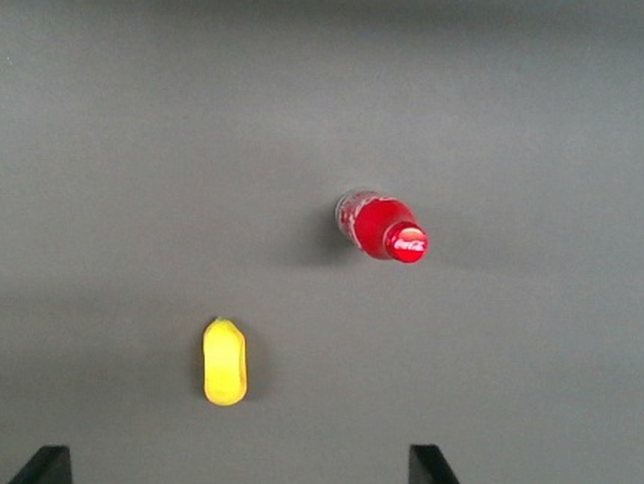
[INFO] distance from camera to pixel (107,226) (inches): 22.6
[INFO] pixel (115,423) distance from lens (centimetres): 61.4
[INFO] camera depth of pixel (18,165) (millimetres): 553
